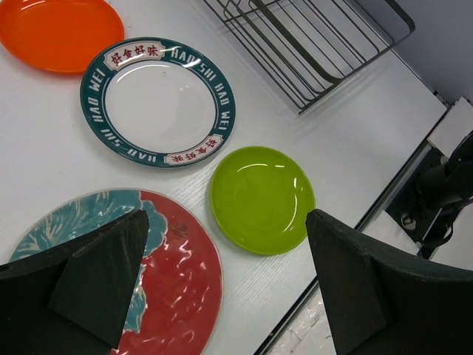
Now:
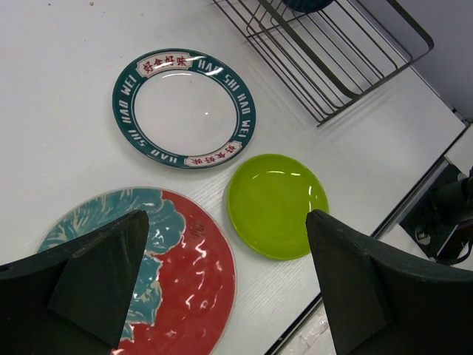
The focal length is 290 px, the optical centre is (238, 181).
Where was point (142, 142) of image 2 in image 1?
[117, 142]
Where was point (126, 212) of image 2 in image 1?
[102, 216]
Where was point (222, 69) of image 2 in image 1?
[197, 59]
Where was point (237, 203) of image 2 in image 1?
[220, 200]
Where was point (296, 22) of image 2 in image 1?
[276, 6]
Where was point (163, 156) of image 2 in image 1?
[141, 155]
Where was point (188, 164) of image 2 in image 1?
[168, 162]
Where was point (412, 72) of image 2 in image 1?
[394, 55]
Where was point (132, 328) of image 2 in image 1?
hidden
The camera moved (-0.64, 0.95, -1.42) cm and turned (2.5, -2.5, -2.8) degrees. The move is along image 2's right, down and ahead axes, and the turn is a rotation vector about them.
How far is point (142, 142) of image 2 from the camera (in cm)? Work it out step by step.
Match in image 1: (117, 142)
Lens distortion: small
Without the rotation = (117, 142) rotated by (-2.5, 2.5, 2.8) degrees = (134, 150)
Disparity in x = 134 - 142 = -8 px, too small to triangulate
Depth ~ 36.9 cm
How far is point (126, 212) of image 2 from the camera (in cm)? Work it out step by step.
Match in image 1: (102, 216)
Lens distortion: small
Without the rotation = (102, 216) rotated by (-2.5, 2.5, 2.8) degrees = (115, 222)
Disparity in x = 115 - 126 = -11 px
Pixels from centre = 115 - 238 = -123 px
Depth = (focal length * move right - pixels from centre * move ahead) / disparity = (290 * (-0.64) - (-123) * (-1.42)) / (-11) = (-185.6 - 174.66) / (-11) = -360.26 / (-11) = 32.8 cm
